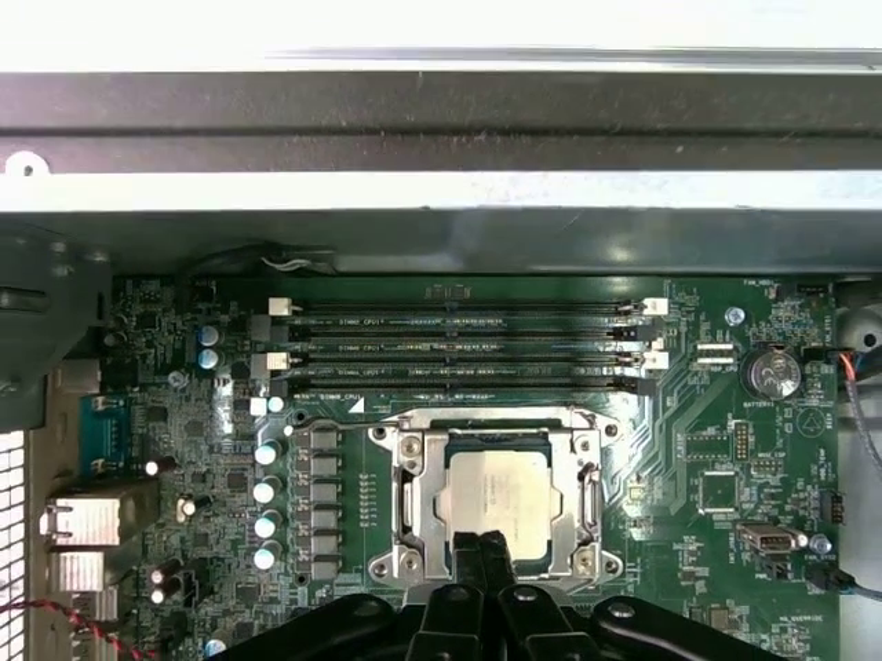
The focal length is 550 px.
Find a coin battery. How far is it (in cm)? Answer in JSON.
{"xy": [772, 373], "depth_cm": 21.8}
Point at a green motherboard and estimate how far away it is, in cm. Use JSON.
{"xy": [689, 428], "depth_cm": 22.3}
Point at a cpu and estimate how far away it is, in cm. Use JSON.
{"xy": [496, 497], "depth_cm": 21.3}
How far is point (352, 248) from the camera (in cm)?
18.7
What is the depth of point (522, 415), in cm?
22.0
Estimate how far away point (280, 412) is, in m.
0.220
